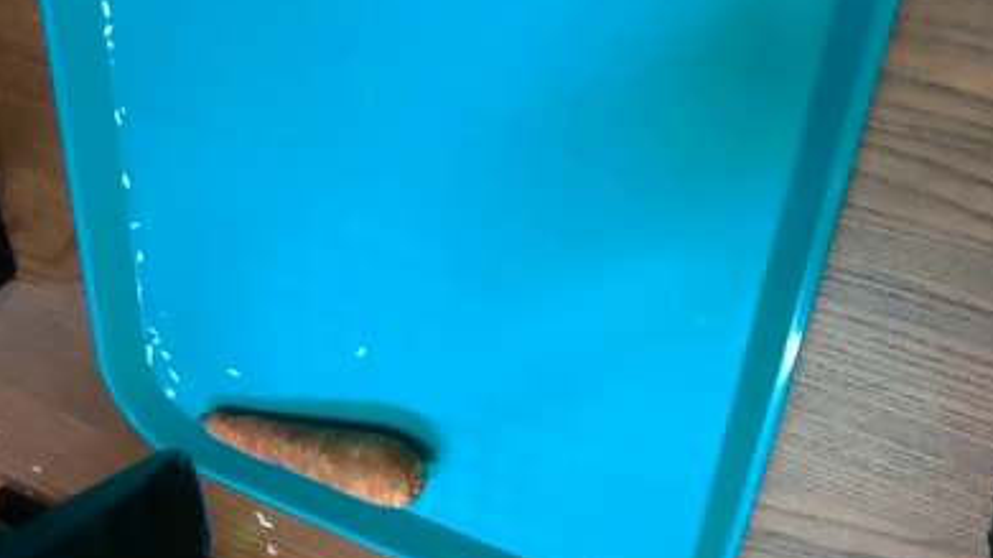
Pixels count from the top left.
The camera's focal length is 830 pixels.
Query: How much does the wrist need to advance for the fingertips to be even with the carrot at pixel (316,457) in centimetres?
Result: 19.5
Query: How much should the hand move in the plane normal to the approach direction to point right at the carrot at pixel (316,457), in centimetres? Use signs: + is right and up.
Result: (-11.8, -17.1)
